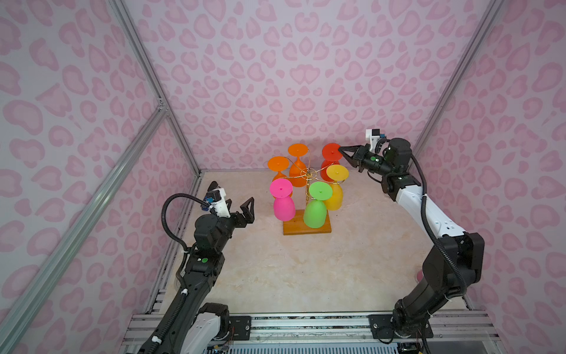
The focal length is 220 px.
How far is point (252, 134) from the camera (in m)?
1.09
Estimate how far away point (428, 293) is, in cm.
54.6
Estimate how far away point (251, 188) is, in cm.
115.2
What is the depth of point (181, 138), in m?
1.07
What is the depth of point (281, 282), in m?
0.85
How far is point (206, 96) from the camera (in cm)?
94.0
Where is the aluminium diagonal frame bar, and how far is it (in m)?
(160, 114), 0.888 m
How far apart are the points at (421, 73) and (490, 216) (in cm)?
59.3
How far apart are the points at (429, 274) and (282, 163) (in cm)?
52.5
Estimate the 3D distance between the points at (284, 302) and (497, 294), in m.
0.72
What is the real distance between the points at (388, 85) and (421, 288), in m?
0.77
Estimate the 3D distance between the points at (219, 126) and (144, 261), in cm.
65.2
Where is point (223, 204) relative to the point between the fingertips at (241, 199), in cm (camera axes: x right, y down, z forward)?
-2.9, 1.1, -10.6
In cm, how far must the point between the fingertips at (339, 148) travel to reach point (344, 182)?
13.0
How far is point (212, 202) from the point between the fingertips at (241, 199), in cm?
14.1
